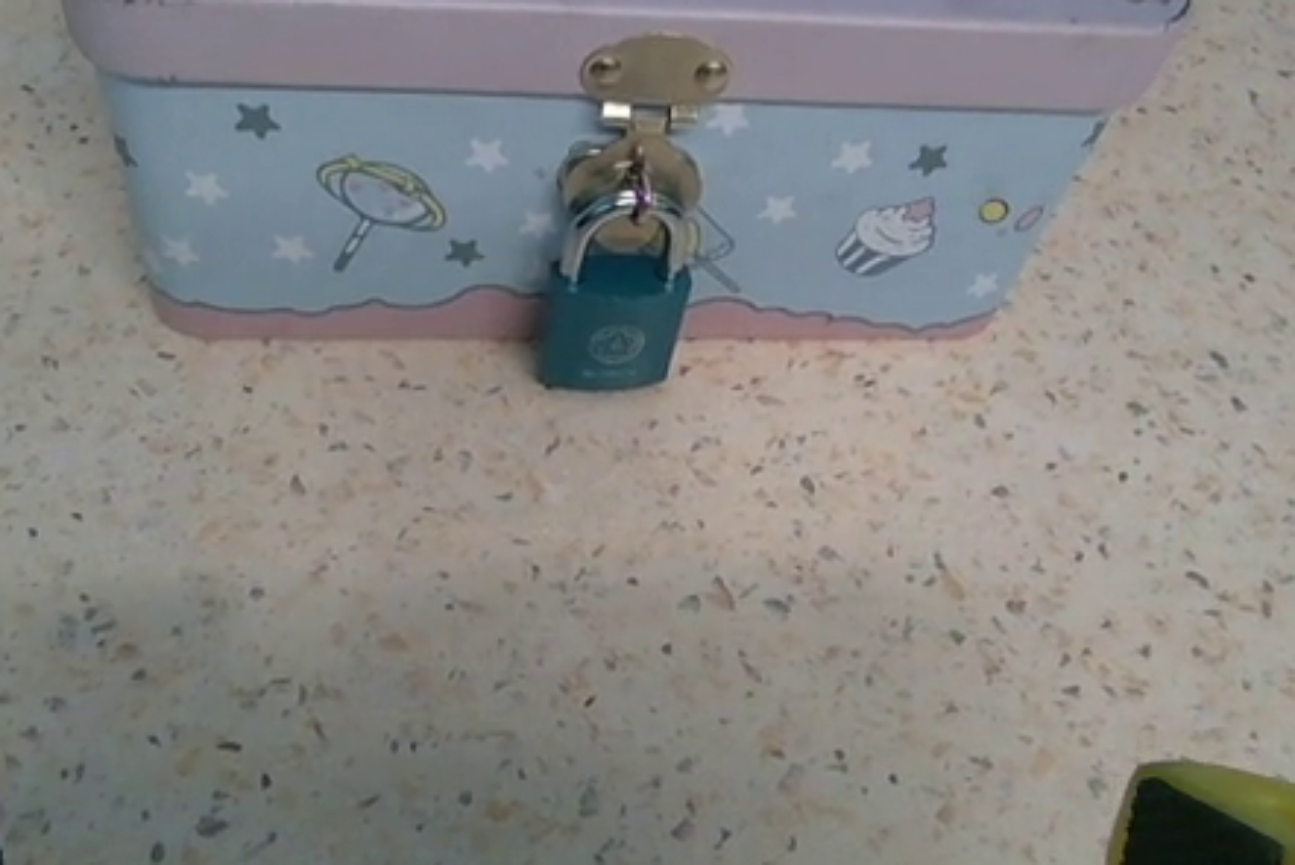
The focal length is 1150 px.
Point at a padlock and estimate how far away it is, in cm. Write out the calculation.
Location: (616, 306)
Endpoints: (549, 281), (685, 301)
Apparent span = sqrt((685 - 549)^2 + (301 - 281)^2) = 137 px
Physical span ≈ 2.4 cm
Depth = focal length * physical span / apparent span = 1150 * 2.4 / 137 = 20.1 cm
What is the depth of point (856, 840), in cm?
16.6
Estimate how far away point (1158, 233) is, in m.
0.257
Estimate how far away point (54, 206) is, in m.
0.234
